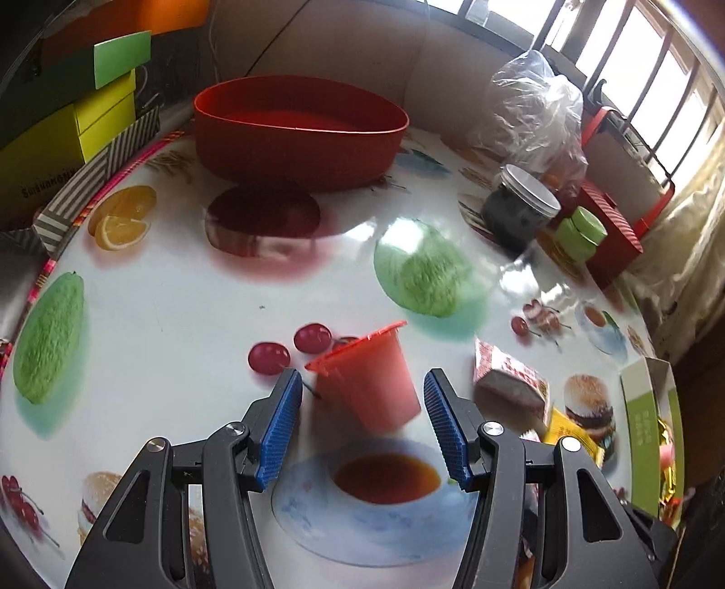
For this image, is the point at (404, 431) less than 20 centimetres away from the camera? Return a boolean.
True
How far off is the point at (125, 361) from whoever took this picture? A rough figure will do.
10 centimetres
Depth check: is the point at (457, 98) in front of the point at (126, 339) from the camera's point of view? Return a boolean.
False
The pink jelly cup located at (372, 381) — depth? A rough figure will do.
11 centimetres
